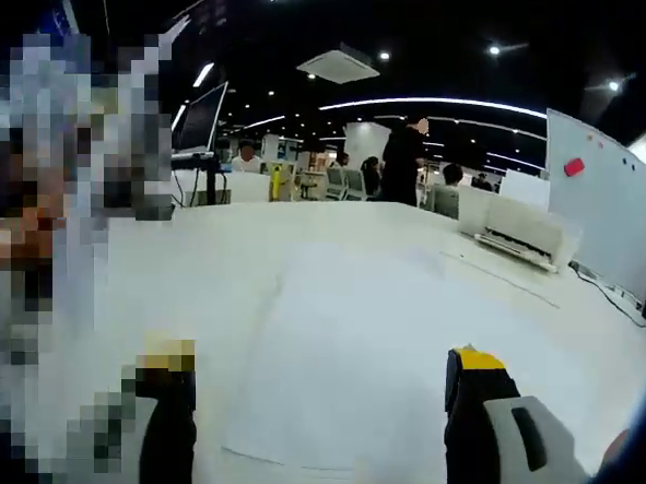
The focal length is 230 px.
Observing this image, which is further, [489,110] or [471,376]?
[489,110]

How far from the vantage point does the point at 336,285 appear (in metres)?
0.237

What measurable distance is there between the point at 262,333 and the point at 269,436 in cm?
8.1

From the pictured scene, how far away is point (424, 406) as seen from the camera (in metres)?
0.101

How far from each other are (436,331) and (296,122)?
5.688m

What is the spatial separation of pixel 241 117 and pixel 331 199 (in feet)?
10.785

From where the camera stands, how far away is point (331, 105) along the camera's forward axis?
14.641ft

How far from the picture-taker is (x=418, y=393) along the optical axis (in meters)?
0.111

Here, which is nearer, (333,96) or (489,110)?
(489,110)

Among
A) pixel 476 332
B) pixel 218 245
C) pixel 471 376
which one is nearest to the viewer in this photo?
pixel 471 376

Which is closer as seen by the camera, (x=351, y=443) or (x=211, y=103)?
(x=351, y=443)

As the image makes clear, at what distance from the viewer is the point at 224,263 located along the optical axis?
9.90 inches

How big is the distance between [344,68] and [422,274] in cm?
349.4

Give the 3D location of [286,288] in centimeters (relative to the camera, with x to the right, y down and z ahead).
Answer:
(-3.5, 4.6, 22.0)

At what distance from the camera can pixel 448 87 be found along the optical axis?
2850 mm

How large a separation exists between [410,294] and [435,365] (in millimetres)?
107

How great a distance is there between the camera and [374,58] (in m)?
2.572

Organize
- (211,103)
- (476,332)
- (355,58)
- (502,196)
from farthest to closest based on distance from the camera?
1. (355,58)
2. (211,103)
3. (502,196)
4. (476,332)

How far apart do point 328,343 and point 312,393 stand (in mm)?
47

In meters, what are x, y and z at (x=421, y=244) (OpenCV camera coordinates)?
(0.199, 0.004, 0.437)

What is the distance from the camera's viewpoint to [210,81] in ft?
10.027

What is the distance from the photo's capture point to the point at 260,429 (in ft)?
0.267

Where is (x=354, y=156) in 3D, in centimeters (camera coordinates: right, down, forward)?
(77.4, -208.4, 531.6)
